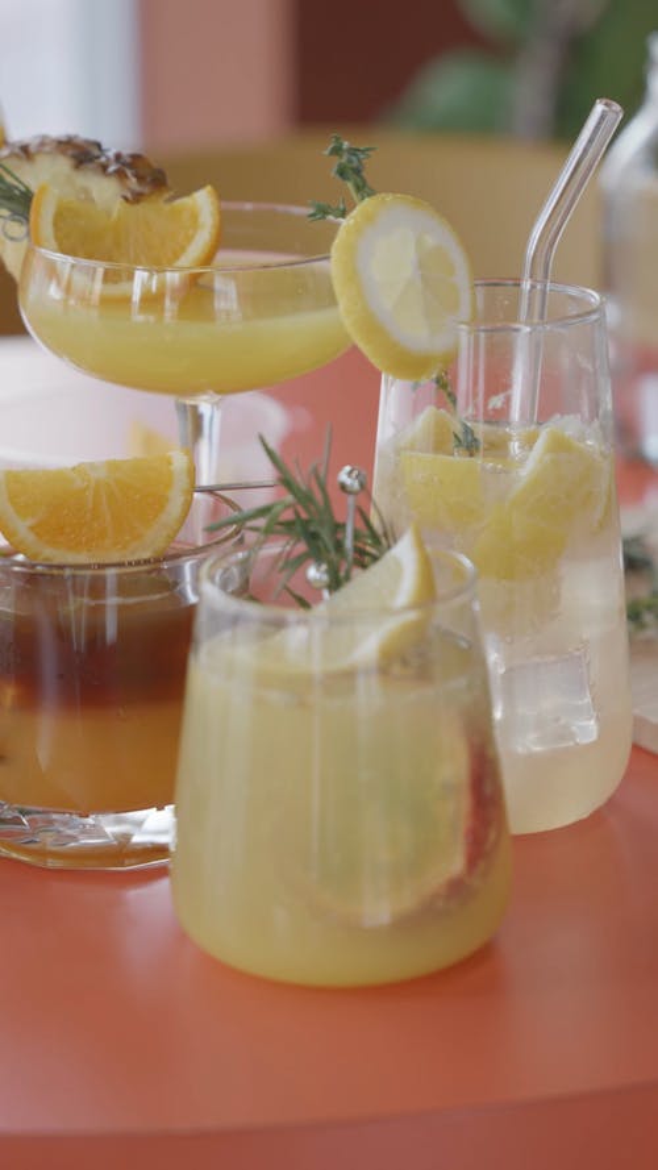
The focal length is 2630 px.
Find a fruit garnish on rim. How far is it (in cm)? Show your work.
Location: (395, 274)
Endpoints: (334, 134), (432, 374)
Apparent span = √((432 − 334)² + (374 − 134)²) = 259 px
Actual span ≈ 6.7 cm
Depth = focal length × actual span / apparent span = 2630 × 6.7 / 259 = 68.0 cm
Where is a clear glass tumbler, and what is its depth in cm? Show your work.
Location: (528, 533)
Endpoints: (488, 284), (575, 817)
Apparent span = √((575 − 488)² + (817 − 284)²) = 540 px
Actual span ≈ 14.1 cm
Depth = focal length × actual span / apparent span = 2630 × 14.1 / 540 = 68.7 cm
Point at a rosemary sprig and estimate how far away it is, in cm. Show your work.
Location: (312, 527)
Endpoints: (259, 438), (367, 565)
Apparent span = √((367 − 259)² + (565 − 438)²) = 167 px
Actual span ≈ 4.0 cm
Depth = focal length × actual span / apparent span = 2630 × 4.0 / 167 = 63.0 cm
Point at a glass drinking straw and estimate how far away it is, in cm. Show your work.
Location: (548, 245)
Endpoints: (513, 419), (600, 98)
Apparent span = √((600 − 513)² + (419 − 98)²) = 333 px
Actual span ≈ 8.9 cm
Depth = focal length × actual span / apparent span = 2630 × 8.9 / 333 = 70.3 cm
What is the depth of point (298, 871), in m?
0.614
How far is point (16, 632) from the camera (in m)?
0.680
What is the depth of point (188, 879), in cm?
63.4
